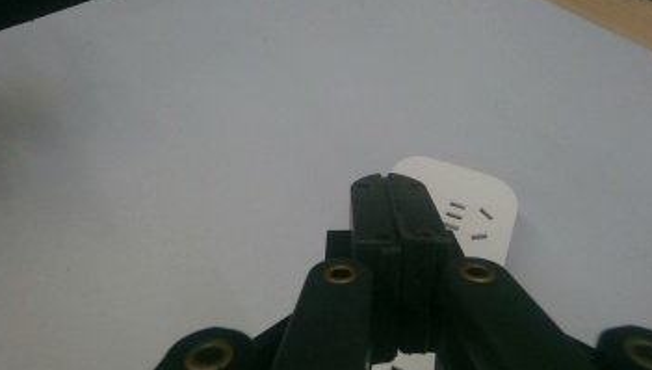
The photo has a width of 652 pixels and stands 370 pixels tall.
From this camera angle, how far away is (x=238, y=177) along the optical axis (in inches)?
10.39

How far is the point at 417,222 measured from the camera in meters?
0.080

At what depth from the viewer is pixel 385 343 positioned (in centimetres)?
7.7

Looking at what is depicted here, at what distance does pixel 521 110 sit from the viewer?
0.899ft

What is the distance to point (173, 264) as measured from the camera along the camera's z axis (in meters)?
0.233

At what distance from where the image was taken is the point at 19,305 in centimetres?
22.7

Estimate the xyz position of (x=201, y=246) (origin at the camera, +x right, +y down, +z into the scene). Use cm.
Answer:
(-7.2, 3.6, 23.8)

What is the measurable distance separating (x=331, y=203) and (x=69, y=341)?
156mm

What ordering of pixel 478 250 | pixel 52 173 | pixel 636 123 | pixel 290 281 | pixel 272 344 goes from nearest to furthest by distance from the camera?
pixel 272 344
pixel 478 250
pixel 290 281
pixel 636 123
pixel 52 173

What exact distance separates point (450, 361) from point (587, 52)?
0.320m

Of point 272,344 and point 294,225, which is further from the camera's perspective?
point 294,225

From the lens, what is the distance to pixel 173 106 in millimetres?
308

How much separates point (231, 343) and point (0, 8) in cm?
51.3

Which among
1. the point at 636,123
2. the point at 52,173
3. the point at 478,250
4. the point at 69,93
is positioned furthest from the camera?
the point at 69,93

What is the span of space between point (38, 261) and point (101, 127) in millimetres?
106

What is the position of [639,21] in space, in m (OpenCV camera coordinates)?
(0.254, -0.132, 0.314)

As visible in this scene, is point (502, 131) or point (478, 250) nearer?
point (478, 250)

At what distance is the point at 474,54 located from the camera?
310 millimetres

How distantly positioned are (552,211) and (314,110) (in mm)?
168

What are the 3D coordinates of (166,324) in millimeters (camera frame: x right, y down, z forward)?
(-83, 73, 213)

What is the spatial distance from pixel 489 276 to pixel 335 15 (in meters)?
0.332

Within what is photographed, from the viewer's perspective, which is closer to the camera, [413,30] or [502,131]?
[502,131]

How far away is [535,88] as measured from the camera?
285 millimetres
